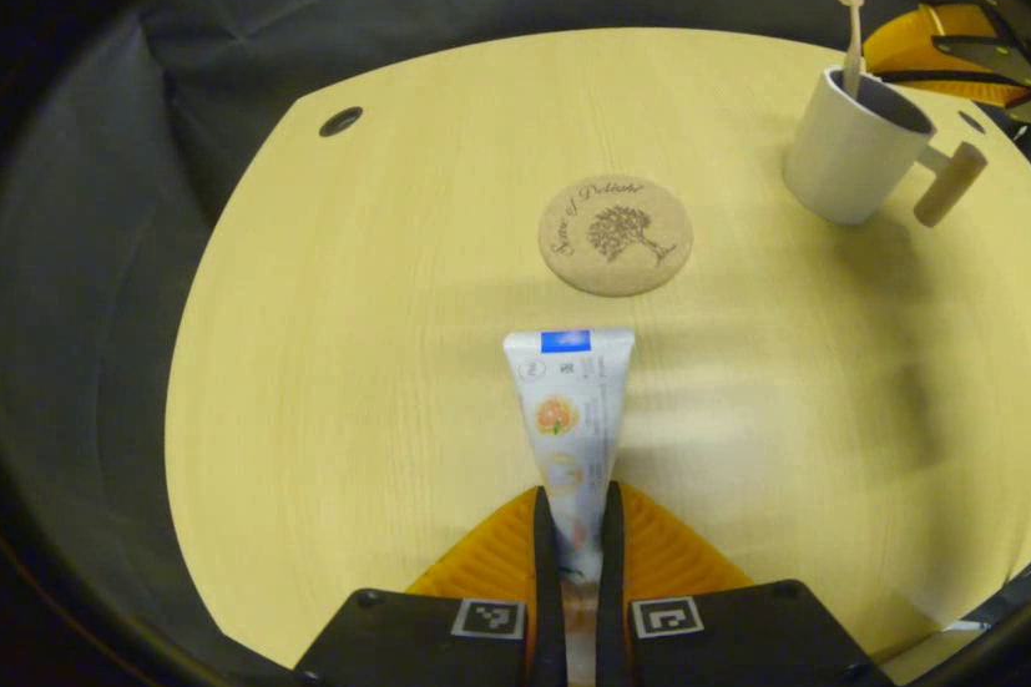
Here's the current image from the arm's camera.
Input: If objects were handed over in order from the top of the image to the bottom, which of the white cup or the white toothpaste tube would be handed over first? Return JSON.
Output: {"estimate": "the white cup"}
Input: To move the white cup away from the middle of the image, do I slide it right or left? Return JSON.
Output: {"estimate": "right"}
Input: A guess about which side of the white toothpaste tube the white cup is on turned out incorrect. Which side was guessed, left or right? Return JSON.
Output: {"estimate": "left"}
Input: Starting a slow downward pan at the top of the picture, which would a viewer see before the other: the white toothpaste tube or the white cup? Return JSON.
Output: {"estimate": "the white cup"}
